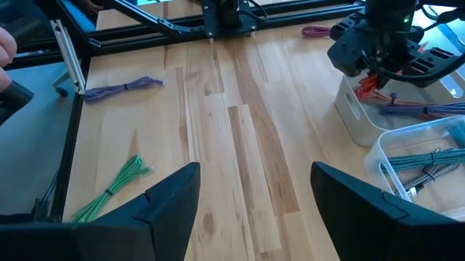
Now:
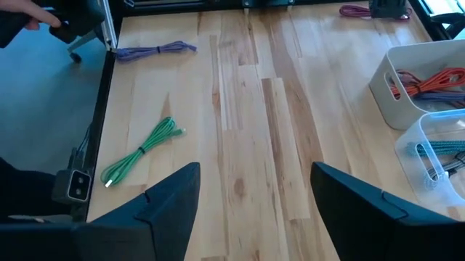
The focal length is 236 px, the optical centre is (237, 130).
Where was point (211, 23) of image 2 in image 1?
[177, 56]
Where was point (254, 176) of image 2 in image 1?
[223, 209]
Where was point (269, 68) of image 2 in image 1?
[235, 96]
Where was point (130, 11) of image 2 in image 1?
[97, 52]
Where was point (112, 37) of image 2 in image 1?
[80, 78]
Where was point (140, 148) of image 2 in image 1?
[107, 191]
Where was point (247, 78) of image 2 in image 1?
[213, 108]
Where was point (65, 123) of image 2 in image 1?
[52, 159]
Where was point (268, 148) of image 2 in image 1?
[236, 179]
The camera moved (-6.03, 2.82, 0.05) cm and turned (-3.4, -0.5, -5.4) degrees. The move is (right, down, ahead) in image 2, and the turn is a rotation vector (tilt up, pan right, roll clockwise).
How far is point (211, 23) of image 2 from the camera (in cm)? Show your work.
Same point in image 1: (177, 56)
Lens distortion: small
Corrected for the turn = (177, 56) rotated by (3.4, 0.5, 5.4) degrees = (186, 35)
Parallax in x = 186 − 211 = -25 px
Pixels from centre = 186 − 237 = -51 px
Depth = (focal length × move right − pixels from centre × move ahead) / parallax = (236 × (-6.03) − (-51) × 0.05) / (-25) = (-1423.08 − (-2.55)) / (-25) = -1420.53 / (-25) = 56.8 cm
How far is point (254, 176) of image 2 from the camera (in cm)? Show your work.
Same point in image 1: (223, 209)
Lens distortion: small
Corrected for the turn = (223, 209) rotated by (3.4, 0.5, 5.4) degrees = (219, 192)
Parallax in x = 219 − 254 = -35 px
Pixels from centre = 219 − 237 = -18 px
Depth = (focal length × move right − pixels from centre × move ahead) / parallax = (236 × (-6.03) − (-18) × 0.05) / (-35) = (-1423.08 − (-0.9)) / (-35) = -1422.18 / (-35) = 40.6 cm
